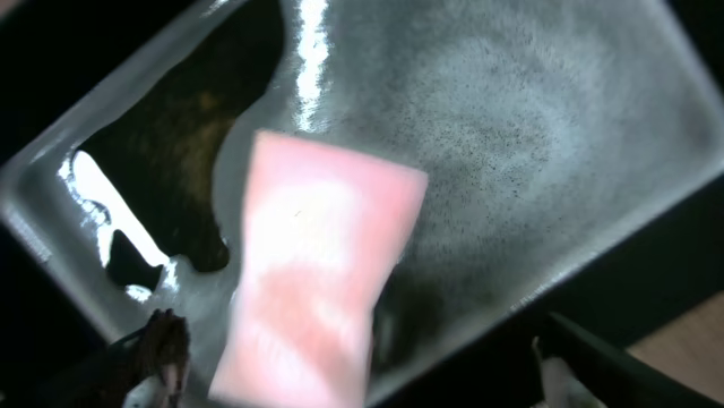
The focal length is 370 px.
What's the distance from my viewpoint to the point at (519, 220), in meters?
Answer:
0.152 meters
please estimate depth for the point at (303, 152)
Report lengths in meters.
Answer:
0.122 meters
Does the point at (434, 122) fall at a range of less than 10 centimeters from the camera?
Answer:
no
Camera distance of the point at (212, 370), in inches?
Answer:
6.4 inches
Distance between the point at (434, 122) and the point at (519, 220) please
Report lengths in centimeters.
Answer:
5.3 centimeters
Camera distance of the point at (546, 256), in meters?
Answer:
0.153 meters
